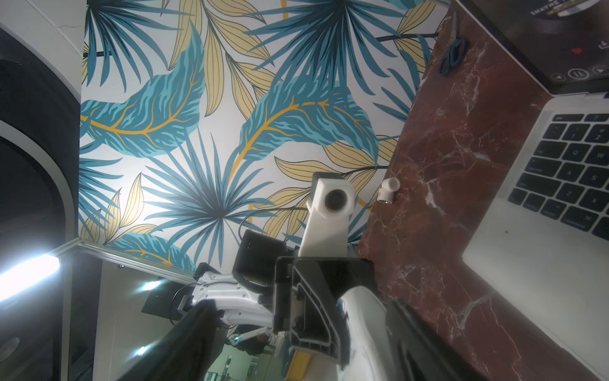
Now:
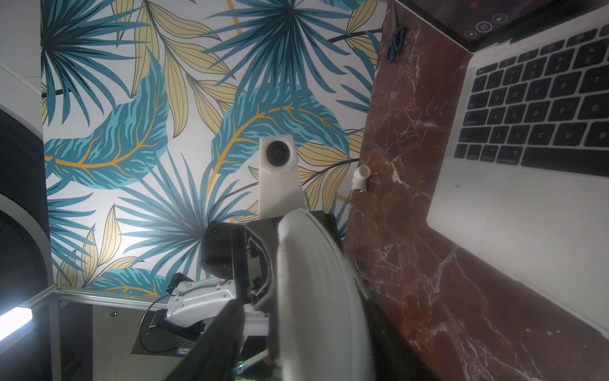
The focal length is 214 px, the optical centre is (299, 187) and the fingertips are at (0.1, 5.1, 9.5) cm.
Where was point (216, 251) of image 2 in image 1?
[249, 263]
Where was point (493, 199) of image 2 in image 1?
[549, 259]
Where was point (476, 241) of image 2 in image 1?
[518, 295]
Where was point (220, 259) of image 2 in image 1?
[250, 271]
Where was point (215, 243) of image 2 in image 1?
[248, 256]
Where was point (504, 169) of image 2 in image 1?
[569, 231]
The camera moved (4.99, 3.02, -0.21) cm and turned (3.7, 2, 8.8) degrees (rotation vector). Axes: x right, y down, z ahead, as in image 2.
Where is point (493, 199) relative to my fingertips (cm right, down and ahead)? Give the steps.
In image 1: (549, 259)
Lens distortion: small
Without the rotation = (549, 259) rotated by (-3.7, -2, -8.8) degrees = (545, 233)
Parallax in x = 545 - 493 = 52 px
Pixels from centre = 545 - 299 = 246 px
Depth = (focal length * move right - pixels from centre * move ahead) / parallax = (214 * 4.99 - 246 * (-0.21)) / 52 = (1067.86 - (-51.66)) / 52 = 1119.52 / 52 = 21.5 cm
Right of the camera ~ 19.6 cm
Down from the camera ~ 1.1 cm
Offset = (right, down, depth) - fingertips = (19.6, 1.1, 21.5) - (0.1, 5.1, 9.5) = (19.5, -4.0, 12.0) cm
Between the fingers? no
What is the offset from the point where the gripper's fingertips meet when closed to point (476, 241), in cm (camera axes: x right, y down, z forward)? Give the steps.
In image 1: (518, 295)
Lens distortion: small
Without the rotation = (518, 295) rotated by (-3.7, -2, -8.8) degrees = (524, 274)
Parallax in x = 524 - 476 = 48 px
Pixels from centre = 524 - 299 = 225 px
Depth = (focal length * move right - pixels from centre * move ahead) / parallax = (214 * 4.99 - 225 * (-0.21)) / 48 = (1067.86 - (-47.25)) / 48 = 1115.11 / 48 = 23.2 cm
Right of the camera ~ 19.2 cm
Down from the camera ~ 5.5 cm
Offset = (right, down, depth) - fingertips = (19.2, 5.5, 23.2) - (0.1, 5.1, 9.5) = (19.1, 0.4, 13.7) cm
Between the fingers? no
